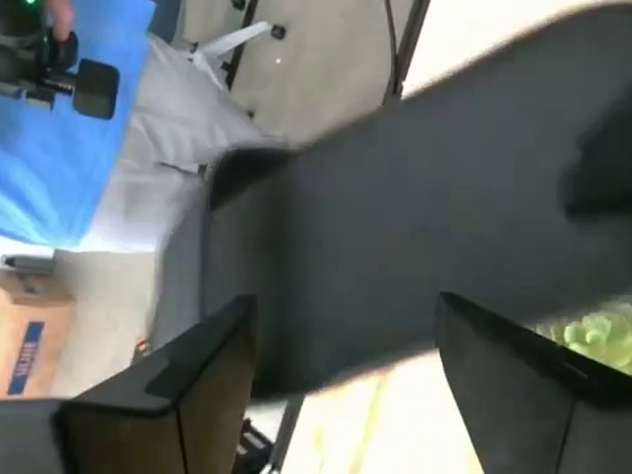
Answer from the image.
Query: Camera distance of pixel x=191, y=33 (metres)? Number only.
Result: 2.361
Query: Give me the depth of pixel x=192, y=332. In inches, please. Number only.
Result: 3.2
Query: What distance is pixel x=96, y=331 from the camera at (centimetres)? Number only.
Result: 249.7
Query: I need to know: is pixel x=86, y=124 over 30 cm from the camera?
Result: Yes.
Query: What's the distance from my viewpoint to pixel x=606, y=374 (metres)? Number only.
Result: 0.066
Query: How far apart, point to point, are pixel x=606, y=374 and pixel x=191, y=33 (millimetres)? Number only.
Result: 2676
